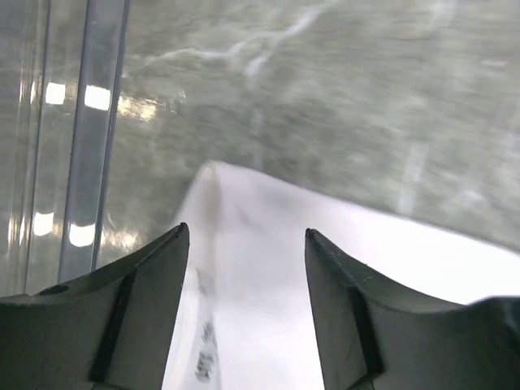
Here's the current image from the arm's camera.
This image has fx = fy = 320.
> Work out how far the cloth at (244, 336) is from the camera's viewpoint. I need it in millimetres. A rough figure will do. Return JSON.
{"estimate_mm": 245}
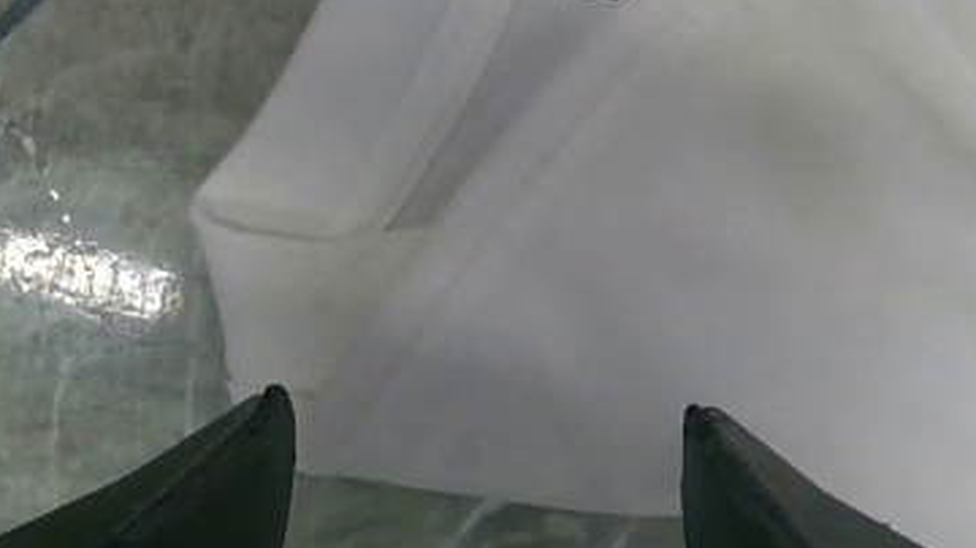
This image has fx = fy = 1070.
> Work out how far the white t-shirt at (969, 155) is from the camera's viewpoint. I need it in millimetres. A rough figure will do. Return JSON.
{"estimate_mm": 206}
